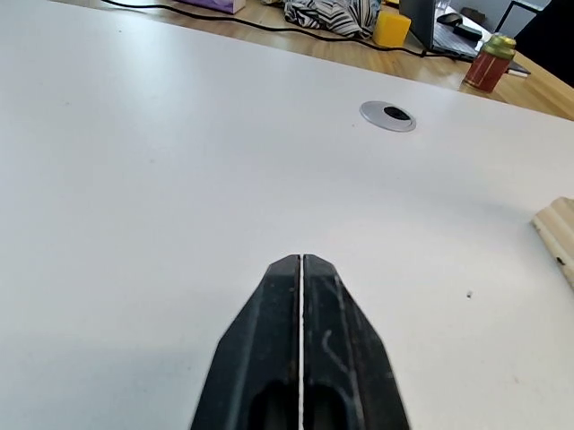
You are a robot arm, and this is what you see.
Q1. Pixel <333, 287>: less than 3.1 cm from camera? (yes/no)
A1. no

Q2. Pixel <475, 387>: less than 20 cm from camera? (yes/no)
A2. yes

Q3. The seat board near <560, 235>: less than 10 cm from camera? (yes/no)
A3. no

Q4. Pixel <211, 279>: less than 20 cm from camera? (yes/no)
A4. yes

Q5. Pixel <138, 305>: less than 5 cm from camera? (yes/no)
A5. no

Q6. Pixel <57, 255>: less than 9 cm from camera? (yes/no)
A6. no

